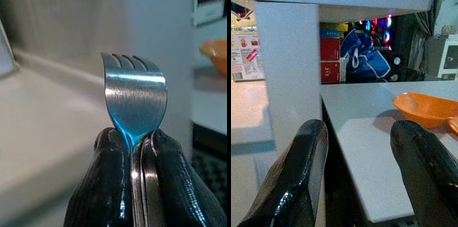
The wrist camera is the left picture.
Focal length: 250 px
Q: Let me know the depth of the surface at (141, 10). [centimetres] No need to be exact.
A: 24
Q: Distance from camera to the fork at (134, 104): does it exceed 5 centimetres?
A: Yep
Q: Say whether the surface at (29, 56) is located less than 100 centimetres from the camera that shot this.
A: Yep
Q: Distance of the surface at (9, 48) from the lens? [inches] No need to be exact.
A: 20
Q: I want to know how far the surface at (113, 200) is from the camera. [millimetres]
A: 60
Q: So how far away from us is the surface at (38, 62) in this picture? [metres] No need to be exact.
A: 0.48
